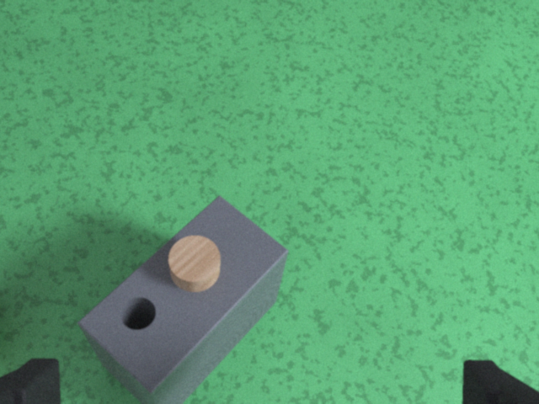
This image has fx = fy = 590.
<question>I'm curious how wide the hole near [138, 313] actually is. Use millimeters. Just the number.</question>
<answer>11</answer>
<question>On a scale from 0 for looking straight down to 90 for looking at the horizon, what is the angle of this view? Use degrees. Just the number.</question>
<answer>31</answer>
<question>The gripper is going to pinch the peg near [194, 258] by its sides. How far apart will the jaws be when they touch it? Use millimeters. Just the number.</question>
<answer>16</answer>
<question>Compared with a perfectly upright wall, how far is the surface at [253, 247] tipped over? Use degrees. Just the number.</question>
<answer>90</answer>
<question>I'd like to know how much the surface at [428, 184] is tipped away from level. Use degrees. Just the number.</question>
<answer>0</answer>
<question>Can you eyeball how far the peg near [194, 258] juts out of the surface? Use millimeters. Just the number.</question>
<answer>8</answer>
